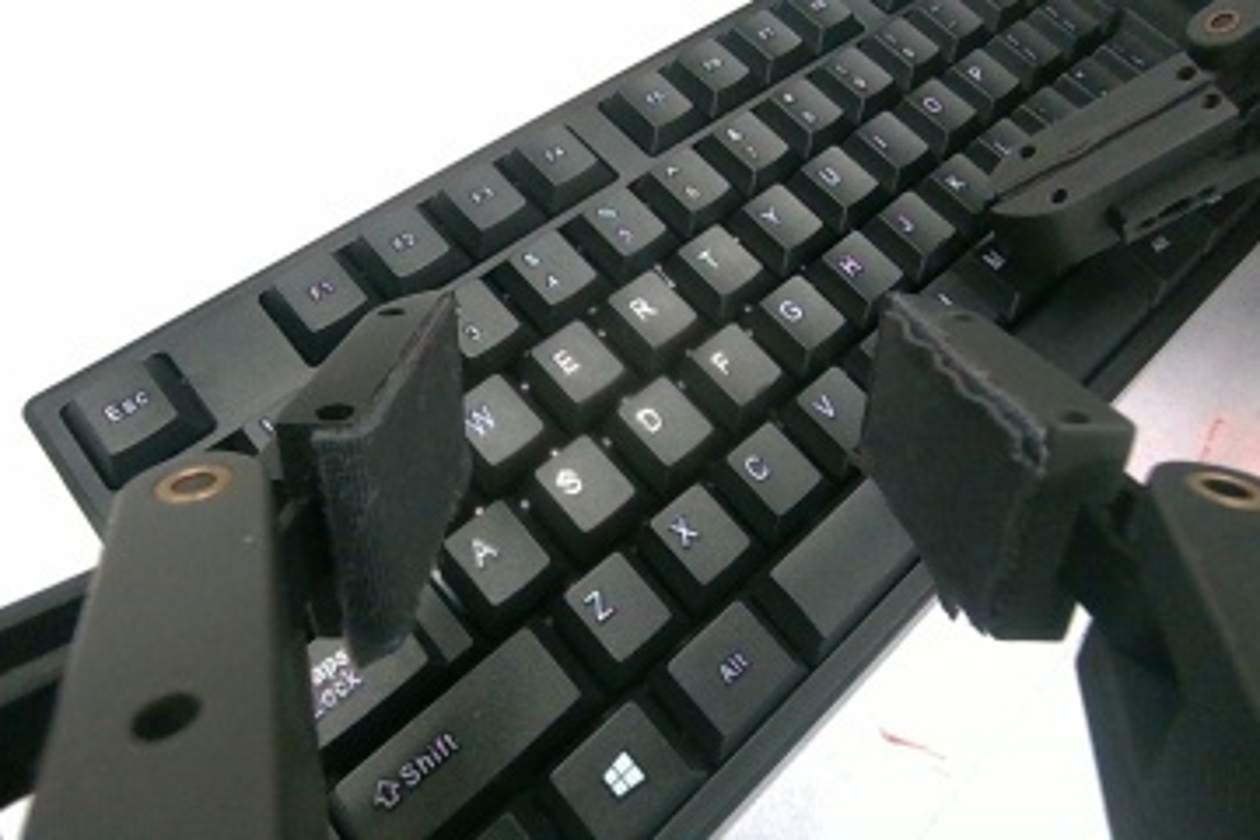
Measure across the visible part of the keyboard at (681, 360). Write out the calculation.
True size ≈ 13.1 cm
Edge pixels: (545, 118), (857, 673)
Size in the image = √((857 - 545)² + (673 - 118)²) = 637 px
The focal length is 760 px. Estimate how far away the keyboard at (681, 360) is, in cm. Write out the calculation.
Distance = focal length · true size / size in the image = 760 · 13.1 / 637 = 15.6 cm
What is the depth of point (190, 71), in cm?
18.6
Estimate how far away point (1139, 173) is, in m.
0.137
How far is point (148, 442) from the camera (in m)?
0.128
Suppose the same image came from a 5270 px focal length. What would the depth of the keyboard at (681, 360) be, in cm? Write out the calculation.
Distance = focal length · true size / size in the image = 5270 · 13.1 / 637 = 108.4 cm
